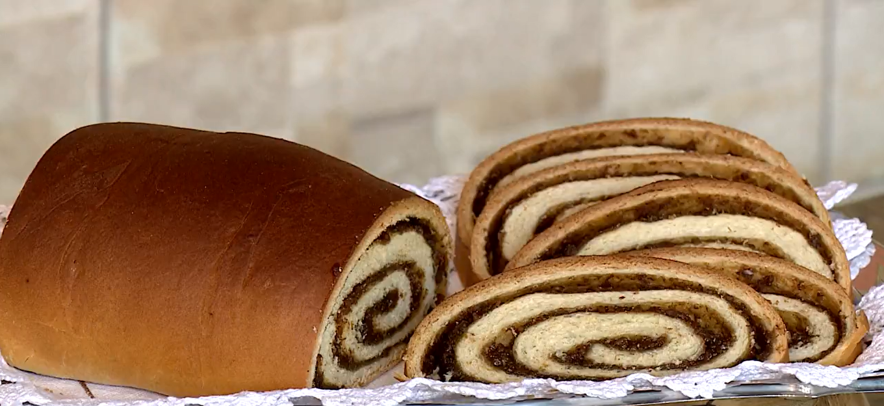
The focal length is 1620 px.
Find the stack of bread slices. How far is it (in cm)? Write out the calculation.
Position in the image: (638, 260)
Edges: (458, 270), (844, 250)
Apparent size = sqrt((844 - 458)**2 + (270 - 250)**2) = 387 px
Real size ~ 13.5 cm
Depth = focal length * real size / apparent size = 1620 * 13.5 / 387 = 56.5 cm
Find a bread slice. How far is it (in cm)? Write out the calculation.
Position in the image: (596, 322)
Edges: (415, 332), (776, 314)
Apparent size = sqrt((776 - 415)**2 + (332 - 314)**2) = 361 px
Real size ~ 12.3 cm
Depth = focal length * real size / apparent size = 1620 * 12.3 / 361 = 55.2 cm
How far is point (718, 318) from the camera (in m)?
0.549
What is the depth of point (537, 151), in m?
0.678
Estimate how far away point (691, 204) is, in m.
0.594
